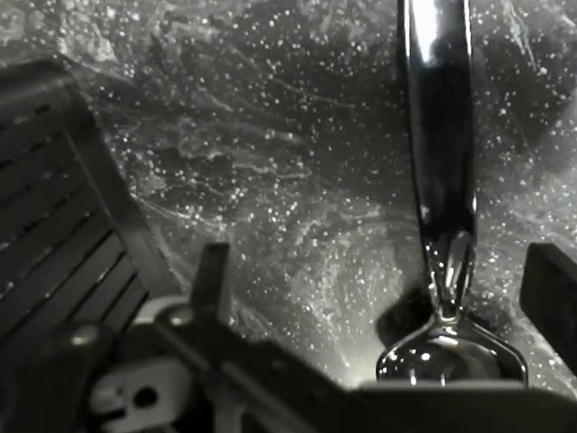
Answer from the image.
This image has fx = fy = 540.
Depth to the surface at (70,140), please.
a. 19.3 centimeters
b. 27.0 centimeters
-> a
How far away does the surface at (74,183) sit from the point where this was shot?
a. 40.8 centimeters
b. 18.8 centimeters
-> b
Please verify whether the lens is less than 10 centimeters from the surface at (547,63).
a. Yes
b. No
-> b
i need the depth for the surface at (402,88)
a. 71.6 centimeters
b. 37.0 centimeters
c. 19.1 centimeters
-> c
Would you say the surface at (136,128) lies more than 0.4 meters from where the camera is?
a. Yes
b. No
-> b
